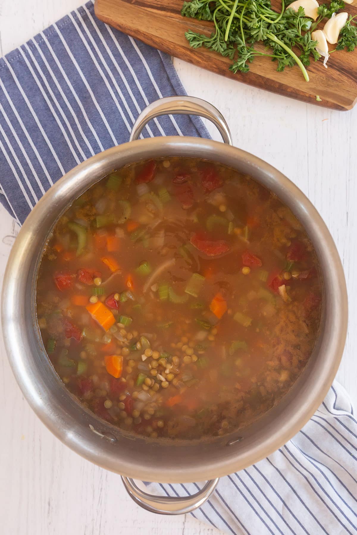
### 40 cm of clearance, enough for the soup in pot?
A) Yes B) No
A)

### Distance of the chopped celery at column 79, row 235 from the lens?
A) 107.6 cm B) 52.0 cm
B)

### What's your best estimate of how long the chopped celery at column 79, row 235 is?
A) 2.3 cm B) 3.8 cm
A)

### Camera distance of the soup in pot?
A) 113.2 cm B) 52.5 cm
B)

